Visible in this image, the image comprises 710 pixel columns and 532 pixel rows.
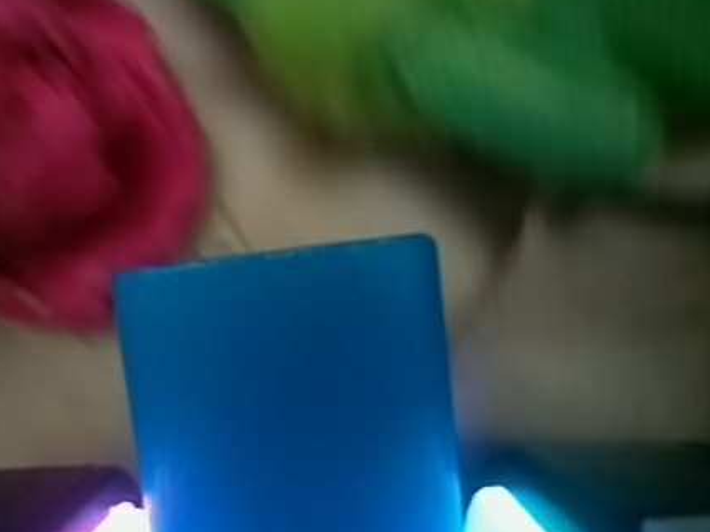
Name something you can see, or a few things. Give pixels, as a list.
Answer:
- blue block (292,451)

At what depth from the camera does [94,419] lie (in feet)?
0.299

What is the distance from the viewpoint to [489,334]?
8.5 centimetres

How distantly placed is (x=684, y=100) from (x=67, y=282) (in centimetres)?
7.7

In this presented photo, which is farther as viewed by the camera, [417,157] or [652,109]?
[417,157]

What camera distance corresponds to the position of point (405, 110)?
0.215 feet

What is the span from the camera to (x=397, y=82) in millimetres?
63

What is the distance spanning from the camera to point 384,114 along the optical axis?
0.220 ft

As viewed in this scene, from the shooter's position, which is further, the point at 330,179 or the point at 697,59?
the point at 330,179

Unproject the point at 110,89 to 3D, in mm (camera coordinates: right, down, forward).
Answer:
(-30, -22, 65)

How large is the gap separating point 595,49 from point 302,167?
4.6cm

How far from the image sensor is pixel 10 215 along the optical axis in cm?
6.0

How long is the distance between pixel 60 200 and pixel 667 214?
81 mm

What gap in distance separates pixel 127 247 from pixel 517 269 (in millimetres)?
56

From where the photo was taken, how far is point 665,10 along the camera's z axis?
0.058 m

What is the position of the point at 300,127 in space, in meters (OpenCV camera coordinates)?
(-0.009, -0.022, 0.090)

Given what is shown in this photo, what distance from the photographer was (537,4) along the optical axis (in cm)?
5.8
